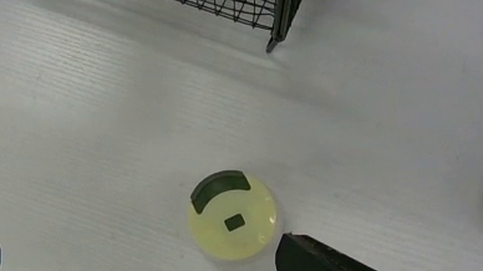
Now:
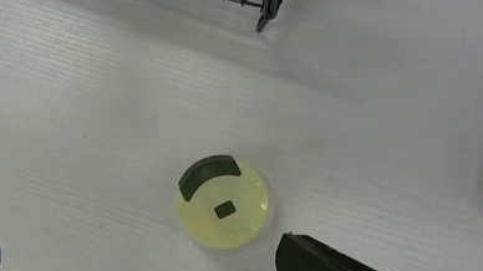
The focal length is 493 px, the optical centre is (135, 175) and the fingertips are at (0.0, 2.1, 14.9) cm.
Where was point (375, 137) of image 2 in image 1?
[380, 155]
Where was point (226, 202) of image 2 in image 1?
[235, 215]
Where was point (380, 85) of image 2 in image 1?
[385, 105]
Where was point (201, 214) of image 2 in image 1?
[211, 226]
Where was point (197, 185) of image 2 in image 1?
[208, 199]
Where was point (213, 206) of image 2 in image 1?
[223, 219]
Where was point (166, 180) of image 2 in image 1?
[177, 193]
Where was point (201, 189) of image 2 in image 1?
[211, 202]
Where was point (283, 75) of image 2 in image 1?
[291, 94]
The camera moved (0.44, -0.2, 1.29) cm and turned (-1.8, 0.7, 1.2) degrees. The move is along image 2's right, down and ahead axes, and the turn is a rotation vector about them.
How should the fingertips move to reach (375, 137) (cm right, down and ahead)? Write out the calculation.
Match in image 1: (380, 155)
Lens distortion: small
Without the rotation = (380, 155) rotated by (1.8, -0.7, -1.2) degrees = (372, 135)
Shift in x = 372 - 375 = -3 px, too small to triangulate
Depth by eye: about 32.7 cm
Right of the camera: about 16.1 cm
Down from the camera: about -2.6 cm
Offset = (right, down, depth) - fingertips = (16.1, -2.6, 32.7) - (0.0, 2.1, 14.9) = (16.1, -4.7, 17.8) cm
Between the fingers? no
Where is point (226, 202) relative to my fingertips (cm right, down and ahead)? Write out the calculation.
Match in image 1: (235, 215)
Lens distortion: small
Without the rotation = (235, 215) rotated by (1.8, -0.7, -1.2) degrees = (229, 197)
Shift in y = 197 - 202 = -5 px, too small to triangulate
Depth by eye: about 24.0 cm
Right of the camera = (x - centre x) * depth / focal length = (226 - 135) * 24.0 / 493 = 4.4 cm
Down from the camera = (y - centre y) * depth / focal length = (202 - 175) * 24.0 / 493 = 1.3 cm
Offset = (right, down, depth) - fingertips = (4.4, 1.3, 24.0) - (0.0, 2.1, 14.9) = (4.4, -0.8, 9.1) cm
Between the fingers? no
